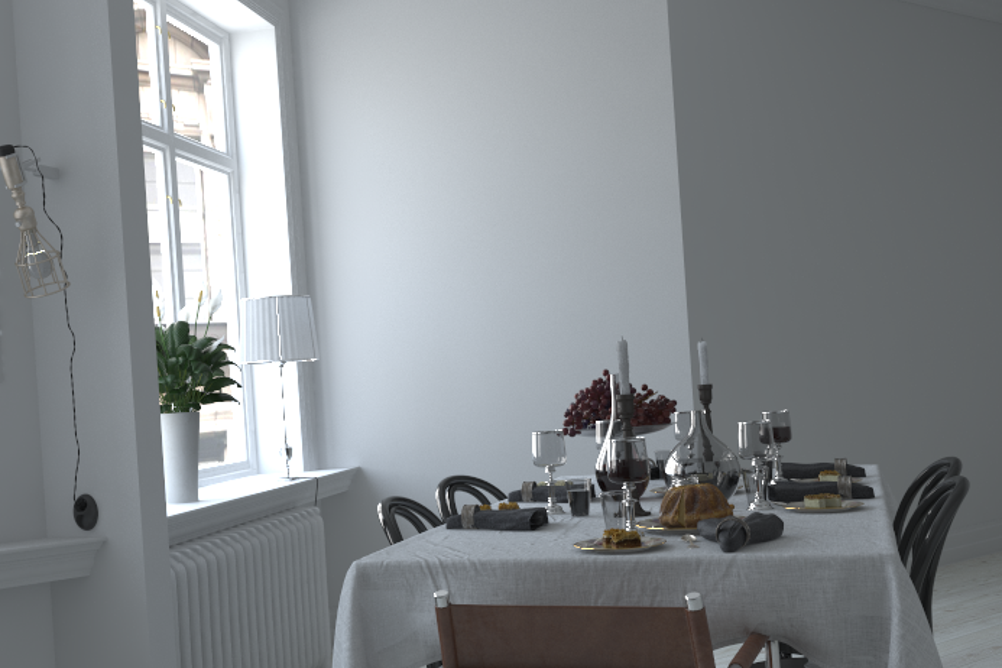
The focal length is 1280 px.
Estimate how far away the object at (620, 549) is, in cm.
257.5
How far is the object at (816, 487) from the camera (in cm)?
326.3
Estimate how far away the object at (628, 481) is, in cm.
269.6
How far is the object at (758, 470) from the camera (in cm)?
311.3
